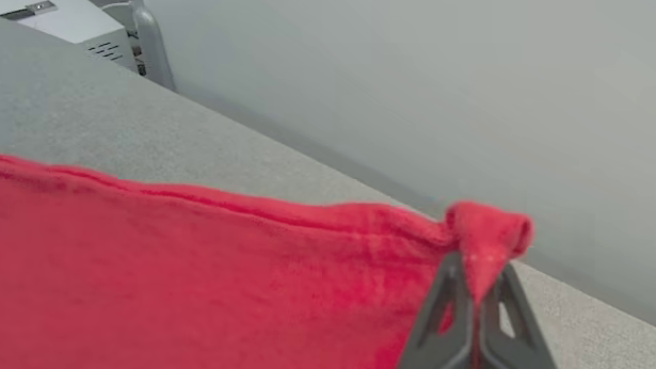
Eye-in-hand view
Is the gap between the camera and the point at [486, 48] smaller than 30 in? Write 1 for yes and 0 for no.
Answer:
1
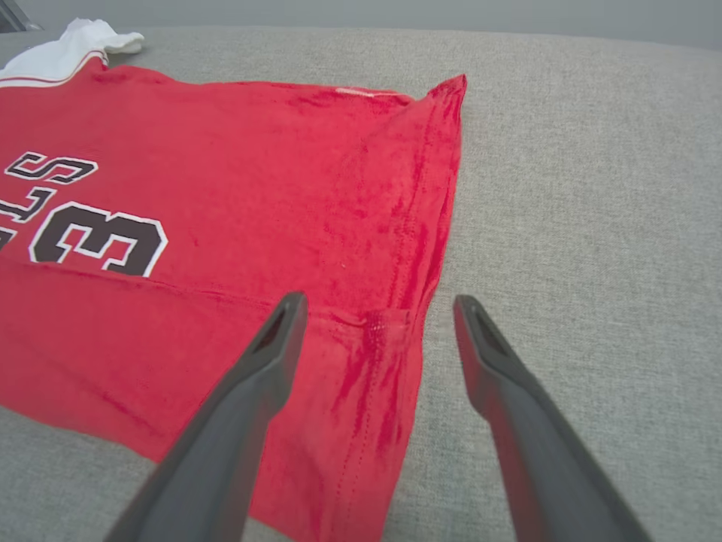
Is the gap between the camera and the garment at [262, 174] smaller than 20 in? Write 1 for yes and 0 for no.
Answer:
1
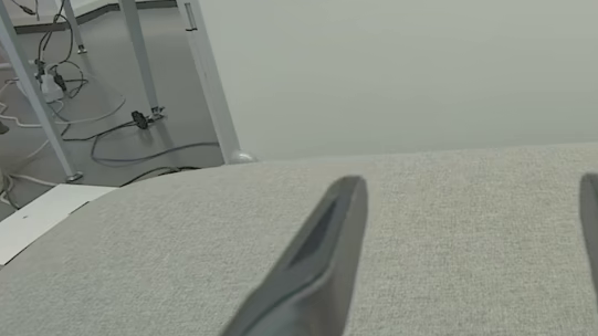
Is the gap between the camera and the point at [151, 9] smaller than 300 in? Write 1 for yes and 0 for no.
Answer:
1
